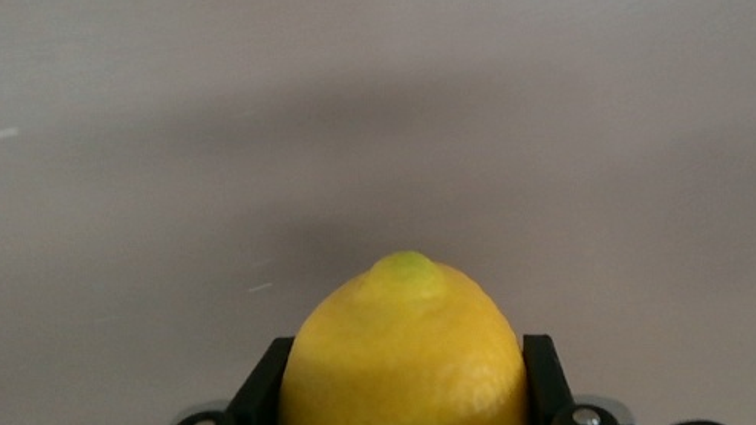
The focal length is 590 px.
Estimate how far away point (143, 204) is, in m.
0.323
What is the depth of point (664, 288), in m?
0.323
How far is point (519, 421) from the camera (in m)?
0.122
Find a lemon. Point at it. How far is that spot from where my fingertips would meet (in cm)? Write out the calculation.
Where the fingertips would meet: pixel (411, 361), depth: about 16.4 cm
Lemon: pixel (404, 395), depth: about 11.2 cm
Ahead = object depth - fingertip depth = 11.2 - 16.4 = -5.2 cm
Right of the fingertips: about 0.2 cm
Down from the fingertips: about -1.2 cm
Distance = sqrt(ahead^2 + right^2 + down^2) = sqrt((-5.2)^2 + 0.2^2 + (-1.2)^2) = 5.3 cm
